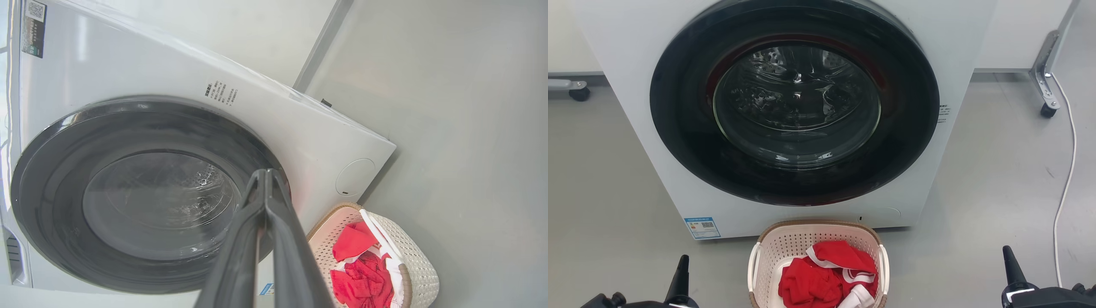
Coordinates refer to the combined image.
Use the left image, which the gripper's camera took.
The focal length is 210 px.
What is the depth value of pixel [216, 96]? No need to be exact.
354 mm or so.
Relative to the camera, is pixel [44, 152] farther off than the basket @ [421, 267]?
no
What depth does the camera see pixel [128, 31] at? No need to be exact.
The camera is 284 mm from pixel [128, 31].
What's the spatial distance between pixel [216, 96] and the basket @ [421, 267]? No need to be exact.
468 mm or so.
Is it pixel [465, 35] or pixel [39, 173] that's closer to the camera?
It looks like pixel [39, 173] is nearer.
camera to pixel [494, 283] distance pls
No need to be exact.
The camera is 322 mm from pixel [494, 283].
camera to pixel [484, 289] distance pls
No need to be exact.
The camera is 332 mm from pixel [484, 289].
